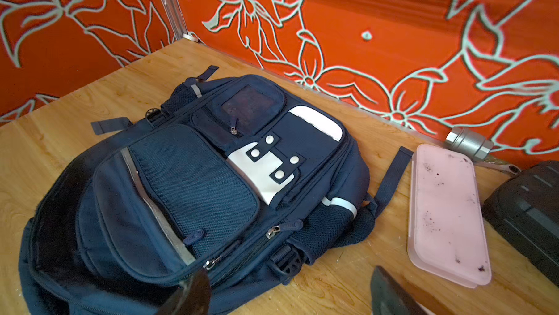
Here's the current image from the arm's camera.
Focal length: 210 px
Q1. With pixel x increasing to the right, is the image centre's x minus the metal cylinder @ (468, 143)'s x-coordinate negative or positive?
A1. negative

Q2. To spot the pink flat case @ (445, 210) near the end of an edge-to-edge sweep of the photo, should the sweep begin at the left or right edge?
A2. left

